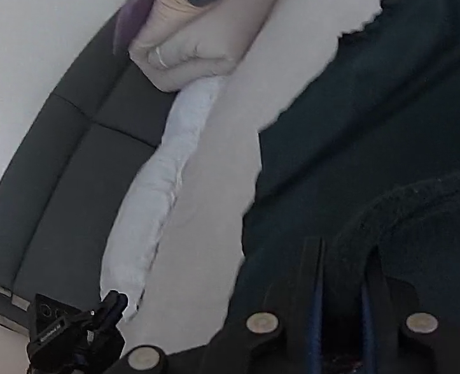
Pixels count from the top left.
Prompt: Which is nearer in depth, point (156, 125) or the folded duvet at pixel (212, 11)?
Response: The folded duvet at pixel (212, 11).

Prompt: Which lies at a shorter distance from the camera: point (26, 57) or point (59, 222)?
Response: Point (59, 222).

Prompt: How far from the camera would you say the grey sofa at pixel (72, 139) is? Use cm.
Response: 164cm.

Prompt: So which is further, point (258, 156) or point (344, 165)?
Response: Point (258, 156).

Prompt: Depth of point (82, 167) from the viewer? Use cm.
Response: 161cm.

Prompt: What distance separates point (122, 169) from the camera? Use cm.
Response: 168cm.

